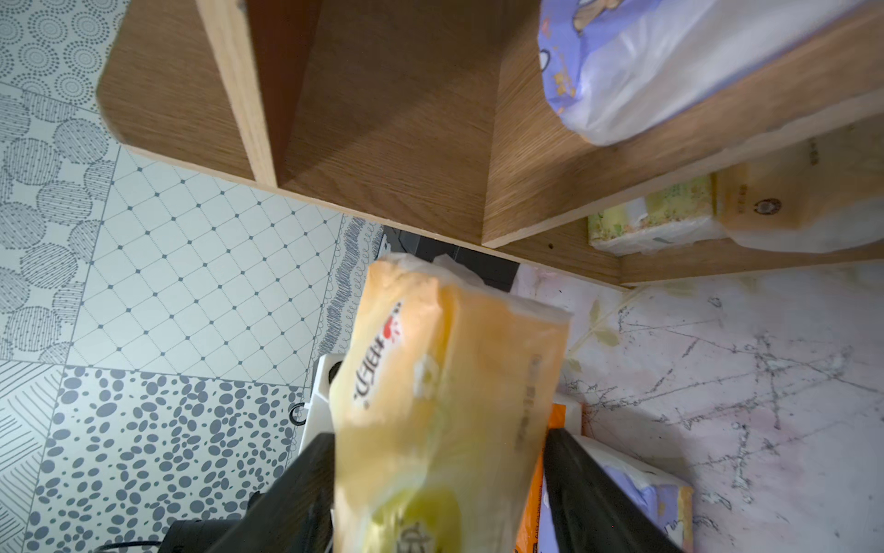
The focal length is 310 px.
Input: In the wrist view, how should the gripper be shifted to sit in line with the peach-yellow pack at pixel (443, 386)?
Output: Move the gripper 1 millimeter right and 31 millimeters up.
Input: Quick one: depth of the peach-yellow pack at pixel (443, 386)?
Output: I'd say 75 millimeters.
